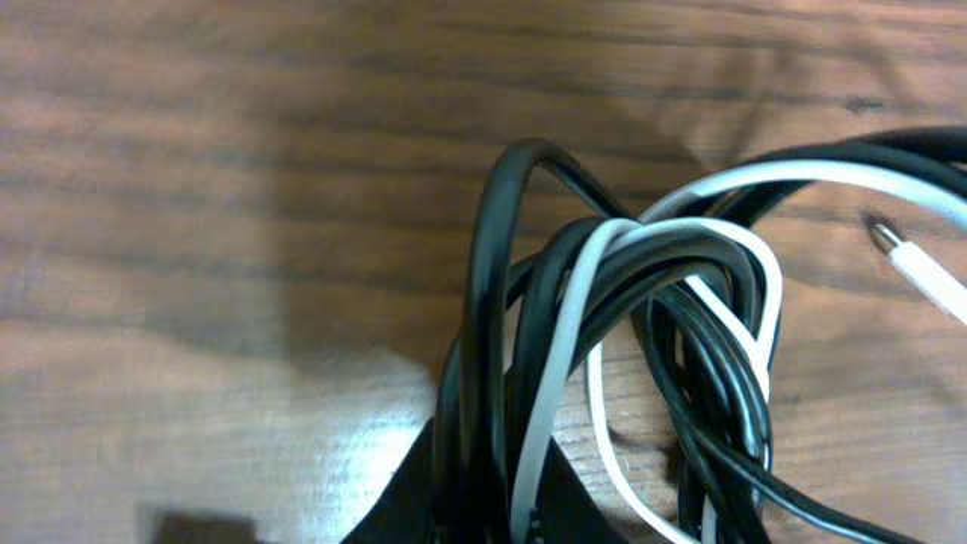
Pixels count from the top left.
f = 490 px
Relative to my gripper, is the white plug at (922, 272) on the left or the right?
right

Would a 29mm advance of the TCP along its approach vector fall short of the white plug at (922, 272)? (Y/N)
Y

